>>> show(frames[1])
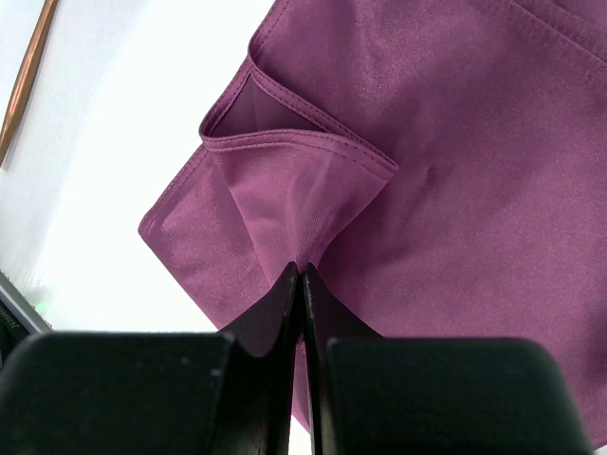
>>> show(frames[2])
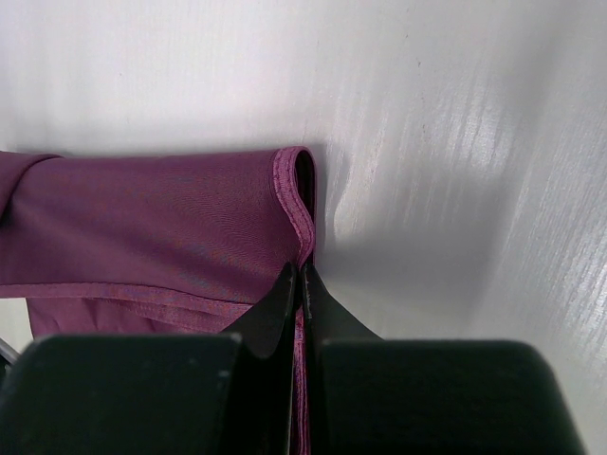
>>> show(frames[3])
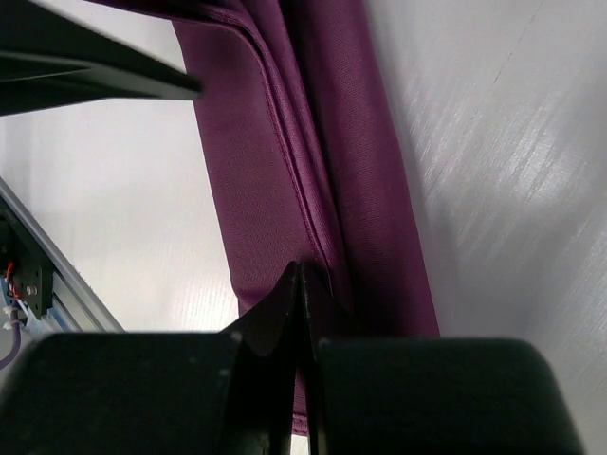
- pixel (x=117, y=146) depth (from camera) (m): 0.240
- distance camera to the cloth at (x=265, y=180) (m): 0.152
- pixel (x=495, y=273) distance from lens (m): 0.111
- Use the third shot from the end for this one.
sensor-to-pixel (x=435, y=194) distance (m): 0.173
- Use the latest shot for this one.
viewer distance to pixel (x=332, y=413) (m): 0.030
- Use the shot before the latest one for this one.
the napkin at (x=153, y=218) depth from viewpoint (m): 0.176
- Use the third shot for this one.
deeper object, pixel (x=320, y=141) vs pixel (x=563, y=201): pixel (x=320, y=141)
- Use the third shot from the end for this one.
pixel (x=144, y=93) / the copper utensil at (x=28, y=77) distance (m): 0.098
